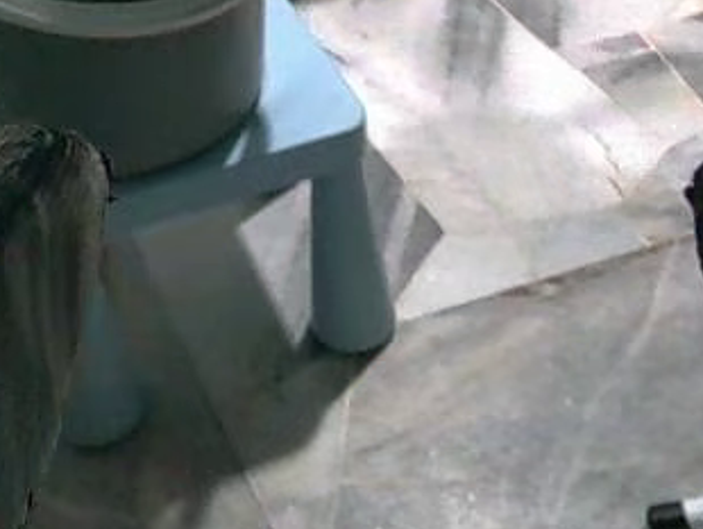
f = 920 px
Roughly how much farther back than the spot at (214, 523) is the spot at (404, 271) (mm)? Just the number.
163
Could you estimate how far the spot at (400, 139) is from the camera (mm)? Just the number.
1122
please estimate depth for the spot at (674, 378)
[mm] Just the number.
903
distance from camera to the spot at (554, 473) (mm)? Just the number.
844
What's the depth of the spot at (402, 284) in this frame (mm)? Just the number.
981
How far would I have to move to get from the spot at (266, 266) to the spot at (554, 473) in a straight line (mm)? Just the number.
362
